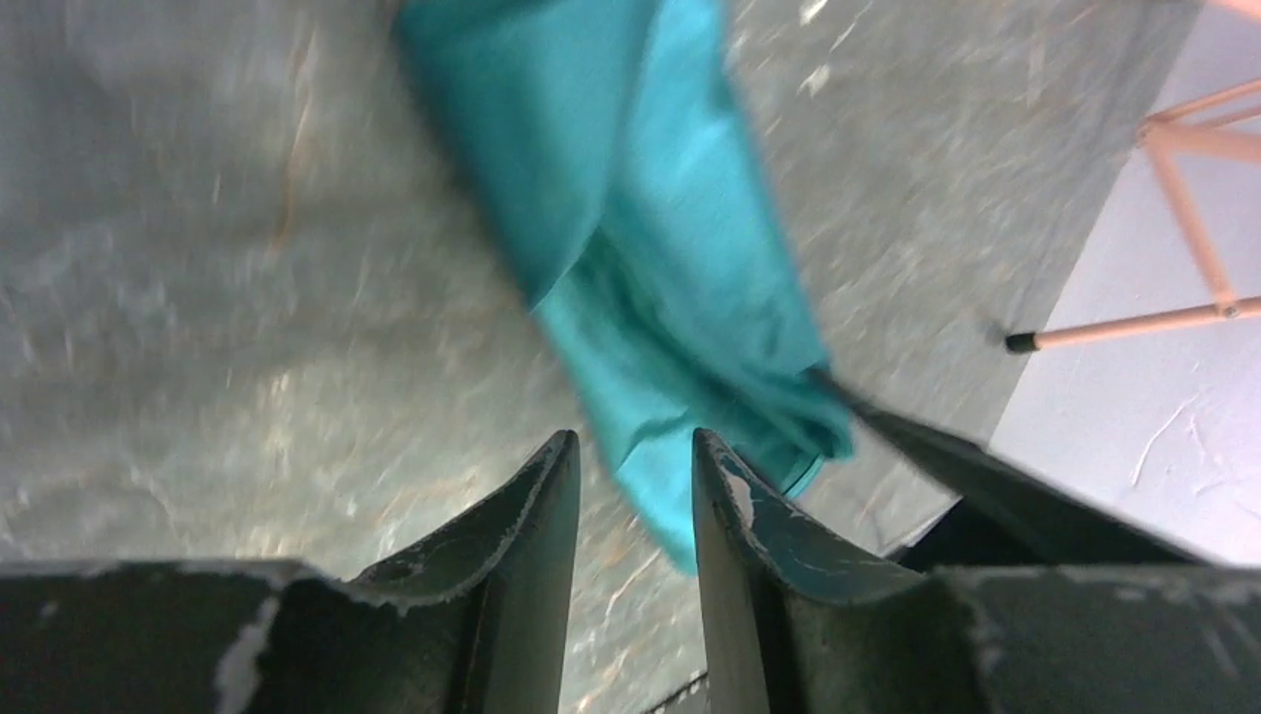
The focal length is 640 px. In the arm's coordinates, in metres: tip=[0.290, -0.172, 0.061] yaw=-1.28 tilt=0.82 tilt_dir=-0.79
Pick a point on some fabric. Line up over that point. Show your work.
Fabric: at (576, 88)
Where the gripper would land: (505, 357)
Error right in the image ≈ 0.015 m
Error up in the image ≈ 0.072 m
Image right, in the arm's axes = (cos(yaw), sin(yaw)) = (cos(-1.28), sin(-1.28)) = (0.287, -0.958)
Image up, in the arm's axes = (-sin(yaw), cos(yaw)) = (0.958, 0.287)
Move = error right × image right + error up × image up = 0.015 × (0.287, -0.958) + 0.072 × (0.958, 0.287) = (0.073, 0.006) m
Target = tip + move = (0.290, -0.172) + (0.073, 0.006) = (0.363, -0.166) m
Distance to move = √(0.073² + 0.006²) = 0.073 m
Lined up before moving (within 0.02 m)? 0.073 ≥ 0.02, so no
